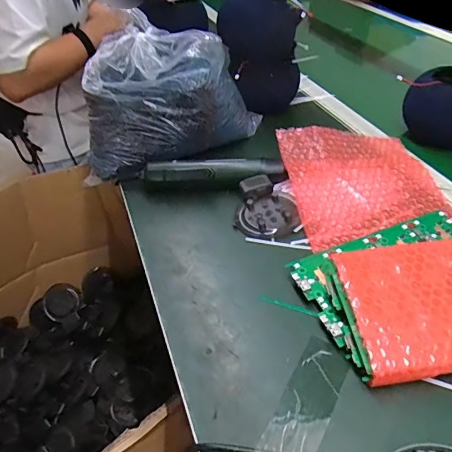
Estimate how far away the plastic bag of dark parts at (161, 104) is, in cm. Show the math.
Edge pixels: (88, 116), (261, 116)
True size ~ 26.7 cm
Size in the image = 261 - 88 = 173 px
Focal length ~ 420 px
Depth = focal length * true size / size in the image = 420 * 26.7 / 173 = 64.8 cm
